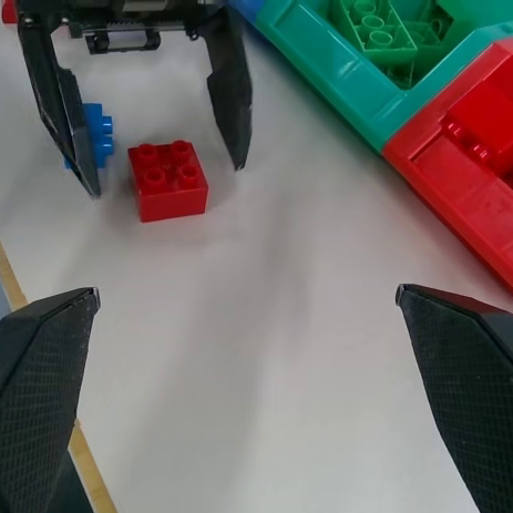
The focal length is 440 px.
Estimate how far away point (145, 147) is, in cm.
20.2
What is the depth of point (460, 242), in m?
0.23
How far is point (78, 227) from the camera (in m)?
0.20
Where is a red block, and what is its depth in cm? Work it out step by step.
Location: (171, 183)
Edge pixels: (164, 145), (175, 217)
Apparent size = sqrt((175 - 164)^2 + (217 - 145)^2) = 73 px
True size: about 3.5 cm
Distance = focal length * true size / apparent size = 440 * 3.5 / 73 = 21.1 cm
